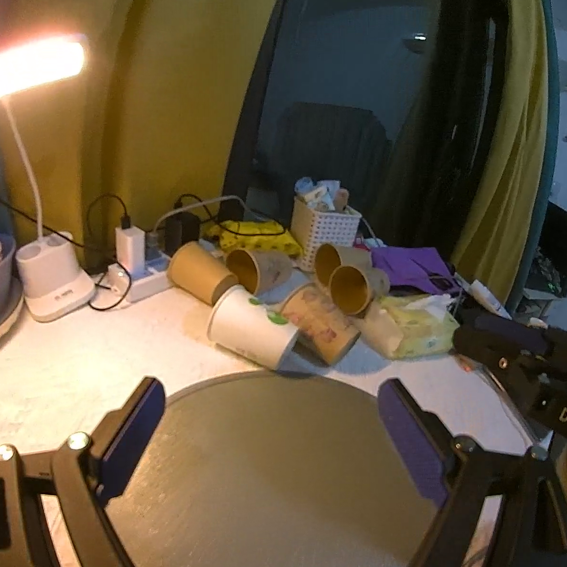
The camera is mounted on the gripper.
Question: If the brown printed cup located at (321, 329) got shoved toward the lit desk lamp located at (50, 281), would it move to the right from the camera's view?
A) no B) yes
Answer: A

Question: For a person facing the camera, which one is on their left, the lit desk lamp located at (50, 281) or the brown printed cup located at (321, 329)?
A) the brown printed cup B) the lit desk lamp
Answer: A

